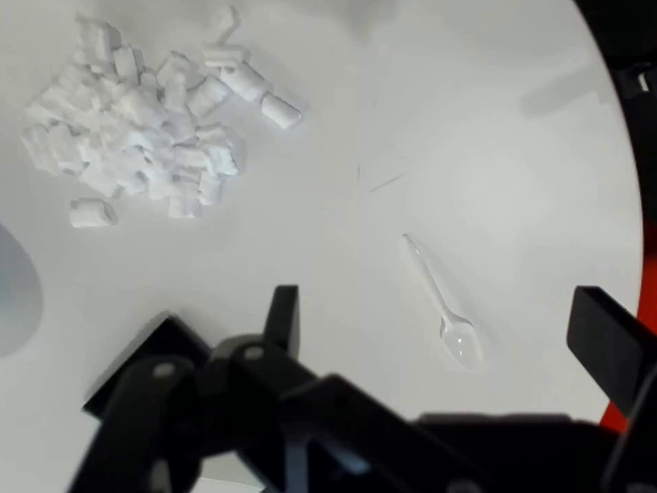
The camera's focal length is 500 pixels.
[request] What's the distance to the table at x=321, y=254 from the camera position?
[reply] about 430 mm
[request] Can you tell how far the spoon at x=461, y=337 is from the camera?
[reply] about 454 mm
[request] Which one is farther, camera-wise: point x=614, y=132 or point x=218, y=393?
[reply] point x=614, y=132
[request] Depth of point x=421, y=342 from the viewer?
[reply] about 459 mm
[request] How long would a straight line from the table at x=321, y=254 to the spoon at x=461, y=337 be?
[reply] about 150 mm
